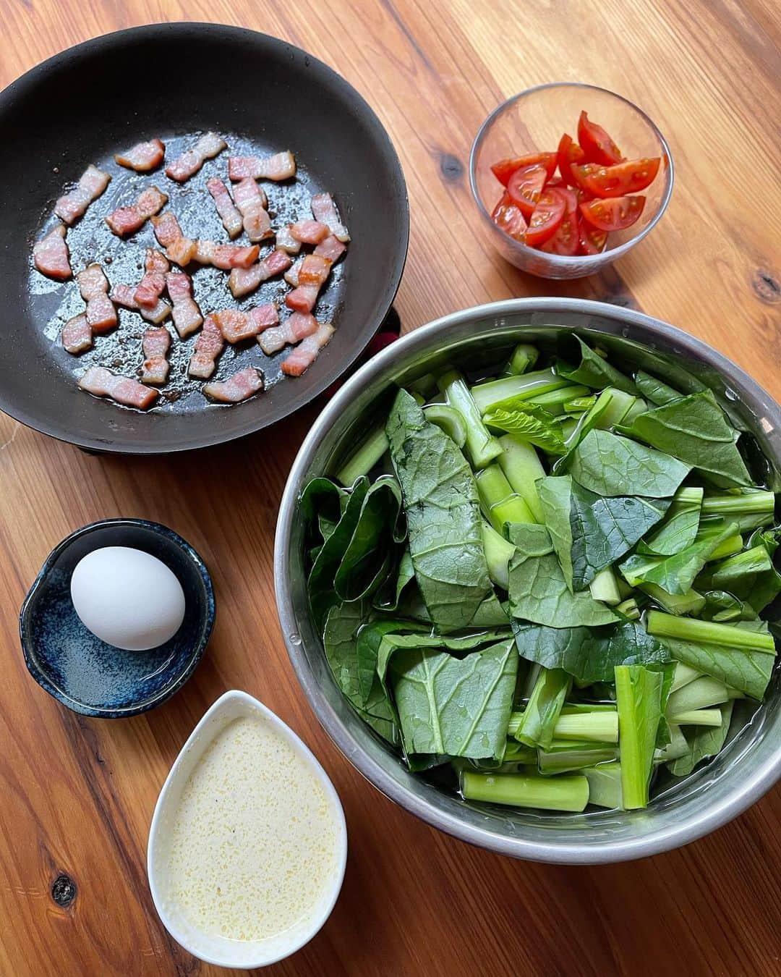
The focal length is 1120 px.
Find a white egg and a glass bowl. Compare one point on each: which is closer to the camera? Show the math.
White egg: at (127, 598), depth ≈ 51.4 cm
Glass bowl: at (544, 134), depth ≈ 56.7 cm
Compare the depths: 51.4 < 56.7
Answer: white egg
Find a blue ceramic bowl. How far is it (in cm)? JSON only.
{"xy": [97, 659], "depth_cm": 54.6}
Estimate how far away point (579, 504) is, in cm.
46.5
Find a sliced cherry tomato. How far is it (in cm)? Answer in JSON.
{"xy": [618, 177], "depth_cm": 53.8}
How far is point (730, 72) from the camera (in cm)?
56.9
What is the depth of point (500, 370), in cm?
51.4
